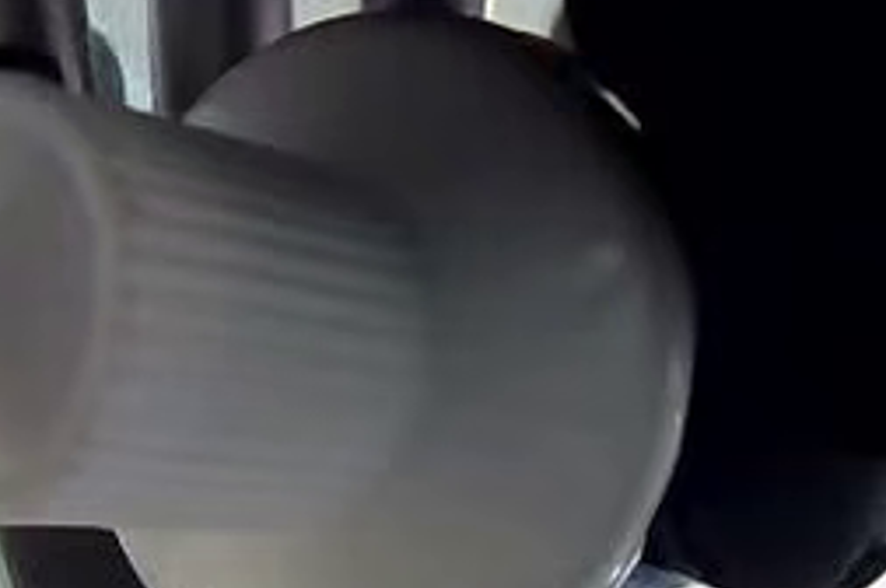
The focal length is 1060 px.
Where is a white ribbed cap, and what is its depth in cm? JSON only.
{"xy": [106, 320], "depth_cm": 5.2}
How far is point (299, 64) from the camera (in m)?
0.073
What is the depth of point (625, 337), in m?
0.067
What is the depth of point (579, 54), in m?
0.064
